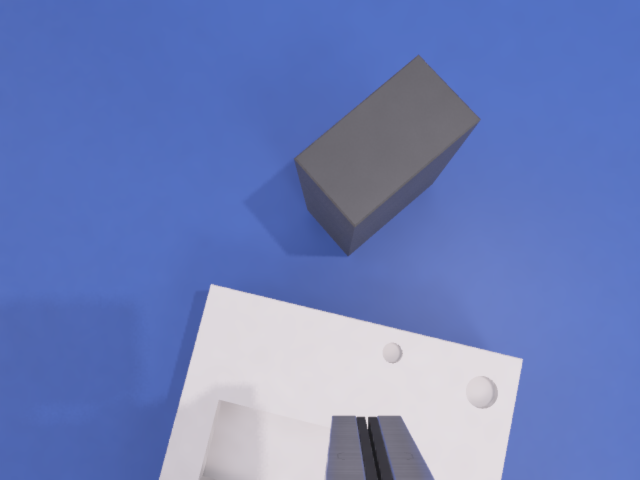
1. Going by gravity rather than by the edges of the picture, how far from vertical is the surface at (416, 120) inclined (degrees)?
Roughly 90 deg.
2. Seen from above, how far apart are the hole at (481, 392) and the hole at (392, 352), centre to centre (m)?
Roughly 0.049 metres.
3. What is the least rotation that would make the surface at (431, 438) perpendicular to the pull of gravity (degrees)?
Roughly 0 deg.
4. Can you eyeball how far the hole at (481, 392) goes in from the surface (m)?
Roughly 0.005 metres.
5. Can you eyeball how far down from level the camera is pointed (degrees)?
Roughly 82 deg.
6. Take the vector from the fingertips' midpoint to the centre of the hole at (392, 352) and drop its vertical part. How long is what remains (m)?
Roughly 0.026 metres.
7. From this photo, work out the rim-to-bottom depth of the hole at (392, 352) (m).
Roughly 0.004 metres.
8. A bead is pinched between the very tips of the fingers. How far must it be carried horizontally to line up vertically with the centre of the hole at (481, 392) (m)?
Roughly 0.068 metres.
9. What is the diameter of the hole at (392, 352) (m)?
Roughly 0.011 metres.
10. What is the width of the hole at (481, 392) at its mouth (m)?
Roughly 0.016 metres.
